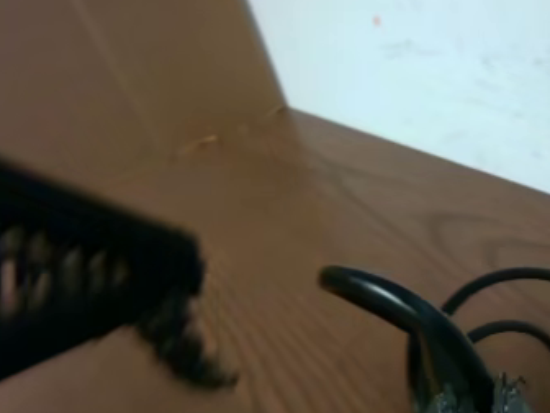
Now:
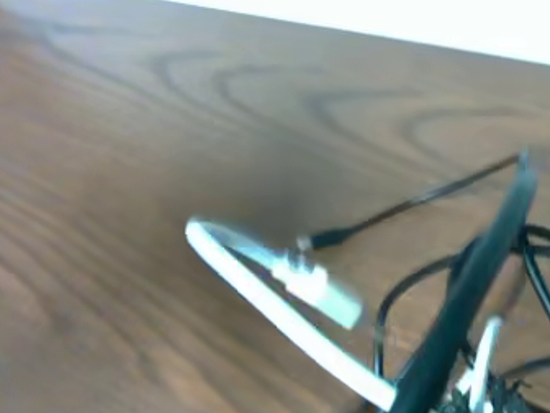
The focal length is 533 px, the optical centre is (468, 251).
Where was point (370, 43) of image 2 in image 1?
out of view
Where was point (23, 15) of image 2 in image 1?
[324, 157]
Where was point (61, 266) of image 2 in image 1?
[327, 412]
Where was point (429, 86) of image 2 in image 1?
out of view
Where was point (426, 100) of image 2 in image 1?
out of view
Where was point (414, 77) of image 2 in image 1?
out of view
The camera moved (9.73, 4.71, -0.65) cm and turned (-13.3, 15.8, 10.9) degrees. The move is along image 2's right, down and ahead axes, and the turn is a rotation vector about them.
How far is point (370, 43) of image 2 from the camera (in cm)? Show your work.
Match in image 1: out of view, so can't triangulate
Depth ≈ 49.3 cm
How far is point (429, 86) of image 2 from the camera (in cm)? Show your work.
Match in image 1: out of view, so can't triangulate
Depth ≈ 44.4 cm
